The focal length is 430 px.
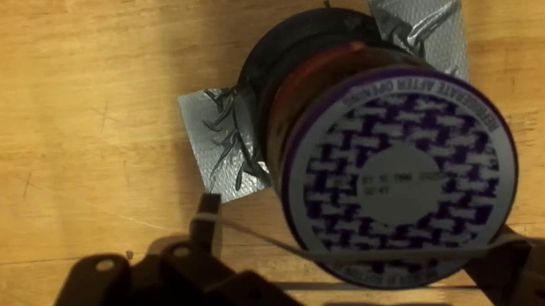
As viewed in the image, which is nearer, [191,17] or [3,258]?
[191,17]

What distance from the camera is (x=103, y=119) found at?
252 mm

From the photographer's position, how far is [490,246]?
0.13 meters

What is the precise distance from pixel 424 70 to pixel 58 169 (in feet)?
0.75

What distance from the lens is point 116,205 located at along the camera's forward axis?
26.9 centimetres

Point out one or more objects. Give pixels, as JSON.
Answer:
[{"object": "pale rubber band", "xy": [405, 255]}]

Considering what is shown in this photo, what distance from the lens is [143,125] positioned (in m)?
0.25

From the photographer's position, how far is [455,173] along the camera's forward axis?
0.12m

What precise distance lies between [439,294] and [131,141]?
0.23 metres

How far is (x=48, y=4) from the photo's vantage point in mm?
232

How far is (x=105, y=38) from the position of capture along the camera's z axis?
238 mm

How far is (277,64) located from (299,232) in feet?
0.42

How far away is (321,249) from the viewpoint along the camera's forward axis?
0.416 ft

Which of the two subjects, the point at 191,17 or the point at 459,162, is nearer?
the point at 459,162

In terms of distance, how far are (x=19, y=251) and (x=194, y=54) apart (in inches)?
6.92

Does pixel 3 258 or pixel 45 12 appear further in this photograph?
pixel 3 258

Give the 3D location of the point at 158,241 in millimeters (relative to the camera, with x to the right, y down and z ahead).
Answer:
(-75, 58, 277)

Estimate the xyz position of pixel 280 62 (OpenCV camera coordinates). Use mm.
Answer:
(4, -49, 229)
